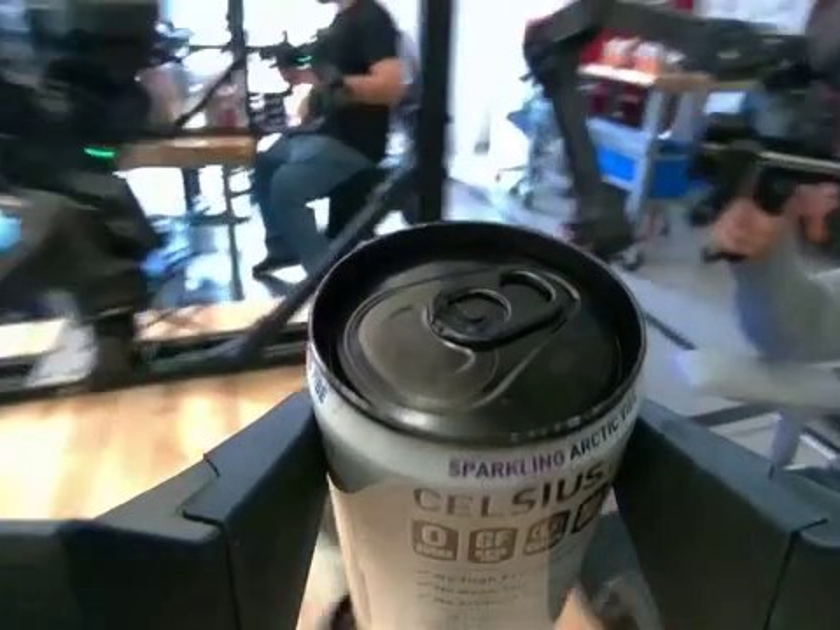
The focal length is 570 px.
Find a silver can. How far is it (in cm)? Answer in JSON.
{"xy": [469, 445], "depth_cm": 7.7}
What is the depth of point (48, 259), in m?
0.30
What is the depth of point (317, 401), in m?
0.09
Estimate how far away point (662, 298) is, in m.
2.91
